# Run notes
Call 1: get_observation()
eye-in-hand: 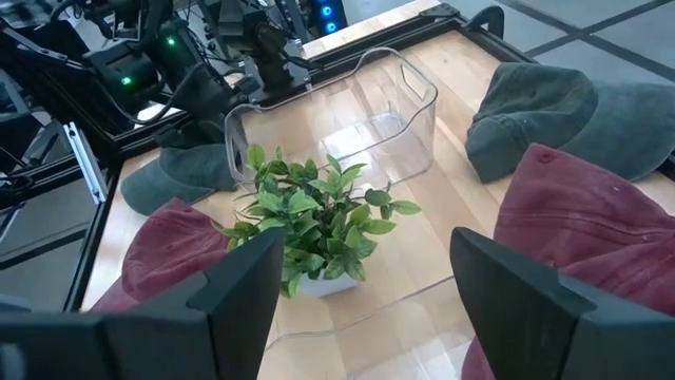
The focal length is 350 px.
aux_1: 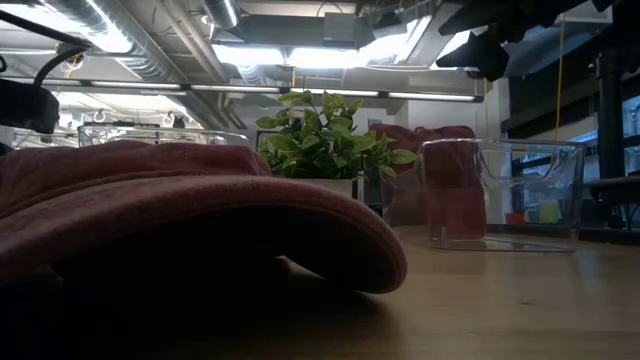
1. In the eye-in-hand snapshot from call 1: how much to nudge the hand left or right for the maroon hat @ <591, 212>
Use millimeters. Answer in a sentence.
I'd say 121 millimetres to the right.
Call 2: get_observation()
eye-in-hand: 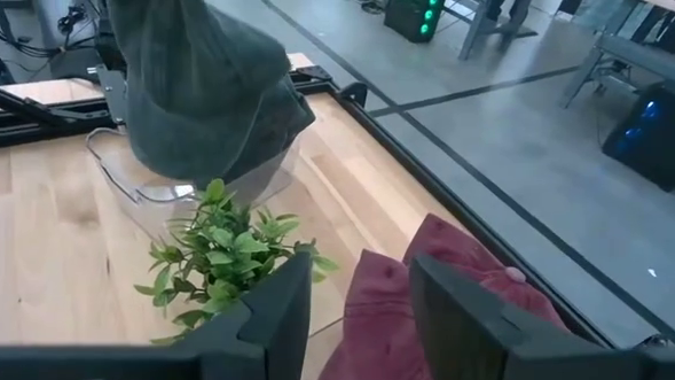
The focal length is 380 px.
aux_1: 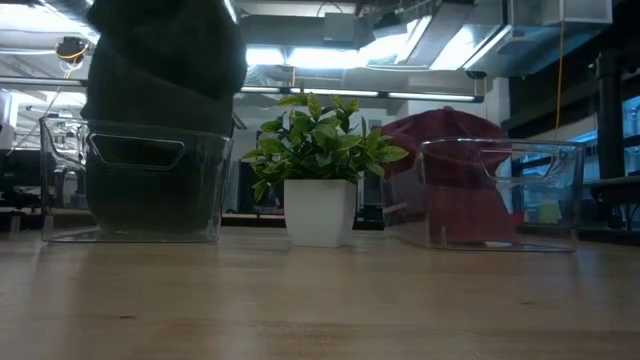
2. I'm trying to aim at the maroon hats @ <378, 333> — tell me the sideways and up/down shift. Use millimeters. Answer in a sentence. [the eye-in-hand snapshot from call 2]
Slide 27 millimetres to the right and 143 millimetres down.
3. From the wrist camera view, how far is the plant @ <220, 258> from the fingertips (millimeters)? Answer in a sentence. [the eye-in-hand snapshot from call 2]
I estimate 229 millimetres.
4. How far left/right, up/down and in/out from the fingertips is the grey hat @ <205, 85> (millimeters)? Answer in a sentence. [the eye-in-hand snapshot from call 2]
It needs 145 millimetres to the left, 37 millimetres up and 320 millimetres forward.
